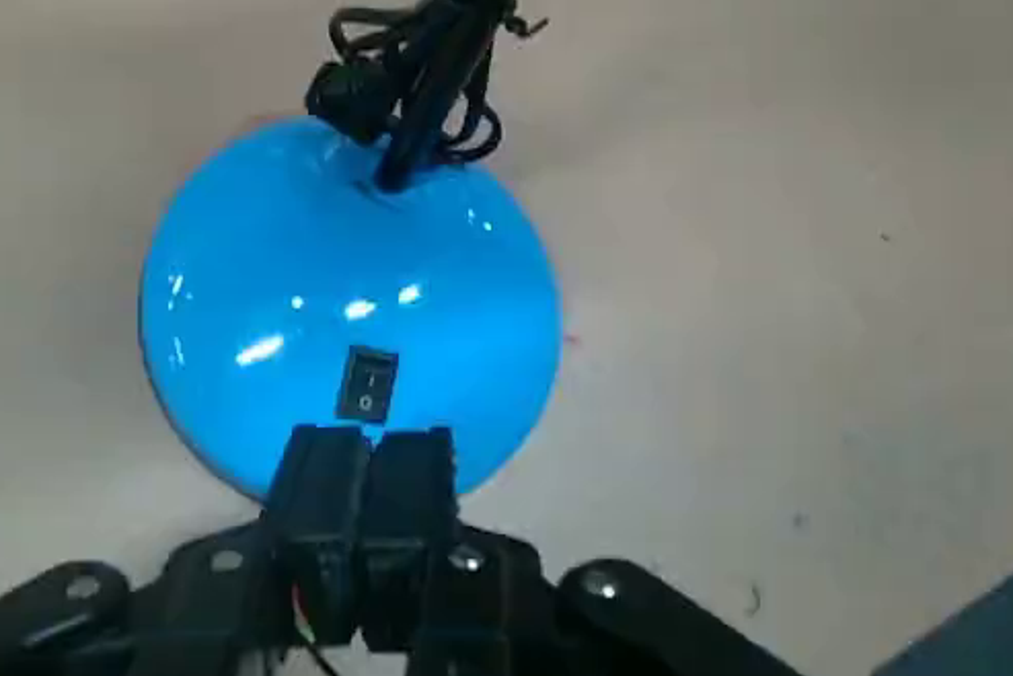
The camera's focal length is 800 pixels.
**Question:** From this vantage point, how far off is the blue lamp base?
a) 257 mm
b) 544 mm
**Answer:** a)

